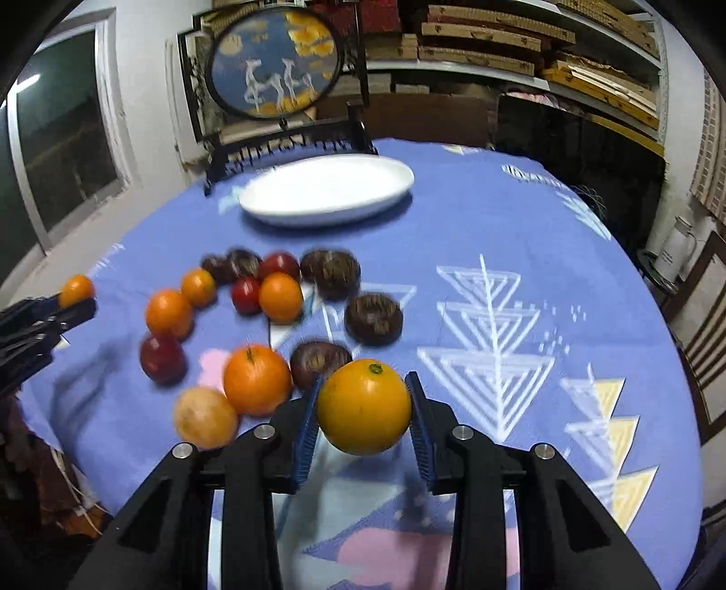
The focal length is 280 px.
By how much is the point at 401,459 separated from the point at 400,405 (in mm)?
63

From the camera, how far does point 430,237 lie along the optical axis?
1.011 feet

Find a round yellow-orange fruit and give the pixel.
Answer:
[364, 407]

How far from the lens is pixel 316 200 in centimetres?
39.1

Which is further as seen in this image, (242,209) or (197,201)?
(197,201)

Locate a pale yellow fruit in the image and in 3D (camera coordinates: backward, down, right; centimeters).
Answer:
[205,416], at (-13.2, 6.1, -9.1)

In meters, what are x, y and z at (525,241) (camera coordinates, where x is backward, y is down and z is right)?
(-0.295, -0.083, 0.196)

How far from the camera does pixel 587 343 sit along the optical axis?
0.18m

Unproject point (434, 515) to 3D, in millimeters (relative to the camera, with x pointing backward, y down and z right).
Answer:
(-112, 106, 36)

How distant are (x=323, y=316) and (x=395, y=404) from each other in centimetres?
14.3

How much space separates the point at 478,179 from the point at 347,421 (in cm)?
49.8

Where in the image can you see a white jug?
(679, 248)

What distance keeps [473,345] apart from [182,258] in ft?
1.18

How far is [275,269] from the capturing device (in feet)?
0.75

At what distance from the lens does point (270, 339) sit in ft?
0.70

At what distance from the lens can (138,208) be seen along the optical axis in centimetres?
100.6

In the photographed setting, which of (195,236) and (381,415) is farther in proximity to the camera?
(195,236)

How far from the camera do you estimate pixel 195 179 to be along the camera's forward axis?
1.31 metres

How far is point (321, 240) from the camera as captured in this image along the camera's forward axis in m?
0.31

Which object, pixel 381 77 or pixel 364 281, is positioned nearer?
pixel 364 281
